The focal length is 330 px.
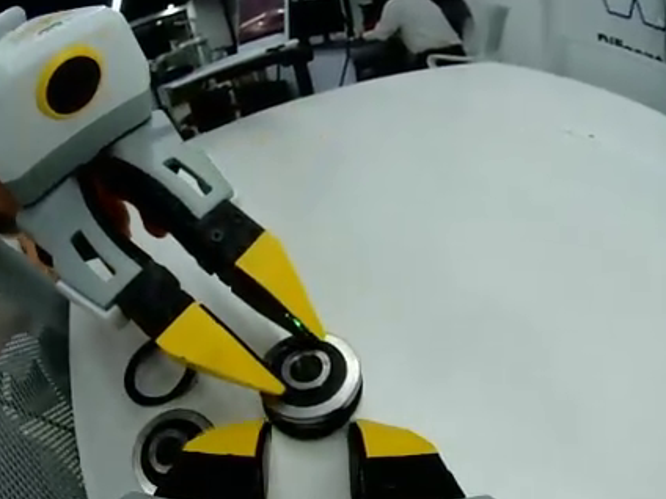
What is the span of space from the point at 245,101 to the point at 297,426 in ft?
9.52

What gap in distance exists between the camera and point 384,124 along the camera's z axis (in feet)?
1.32

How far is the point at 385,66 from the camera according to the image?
1857 millimetres

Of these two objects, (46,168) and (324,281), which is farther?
(324,281)

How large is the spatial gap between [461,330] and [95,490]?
0.648 ft

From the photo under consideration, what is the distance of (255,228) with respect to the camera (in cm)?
13.1

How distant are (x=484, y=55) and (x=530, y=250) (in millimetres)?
1963

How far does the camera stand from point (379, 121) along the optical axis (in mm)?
415

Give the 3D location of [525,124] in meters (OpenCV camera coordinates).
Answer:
(0.262, -0.168, 0.372)

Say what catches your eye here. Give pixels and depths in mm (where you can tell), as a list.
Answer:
- loose rubber rings [156, 374]
- metal wheel [313, 374]: 124 mm

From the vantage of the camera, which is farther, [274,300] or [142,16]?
[142,16]

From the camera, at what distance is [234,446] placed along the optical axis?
81mm

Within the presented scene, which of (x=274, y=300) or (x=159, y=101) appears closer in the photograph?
(x=274, y=300)

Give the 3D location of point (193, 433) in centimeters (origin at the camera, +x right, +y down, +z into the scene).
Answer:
(-5.2, 7.1, 10.5)

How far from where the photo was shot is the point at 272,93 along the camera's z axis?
94.90 inches

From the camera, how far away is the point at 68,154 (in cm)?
9.3

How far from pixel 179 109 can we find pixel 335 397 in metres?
4.01

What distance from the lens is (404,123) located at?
1.311 feet
